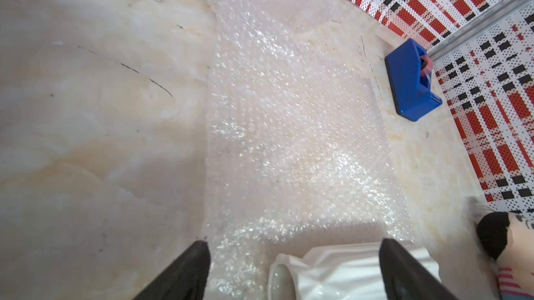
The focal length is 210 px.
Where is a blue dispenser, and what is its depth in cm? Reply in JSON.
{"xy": [416, 101], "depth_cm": 40.6}
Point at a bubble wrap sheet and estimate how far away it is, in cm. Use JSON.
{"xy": [301, 184], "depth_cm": 23.8}
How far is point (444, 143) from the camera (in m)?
0.513
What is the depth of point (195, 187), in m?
0.180
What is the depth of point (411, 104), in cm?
41.1
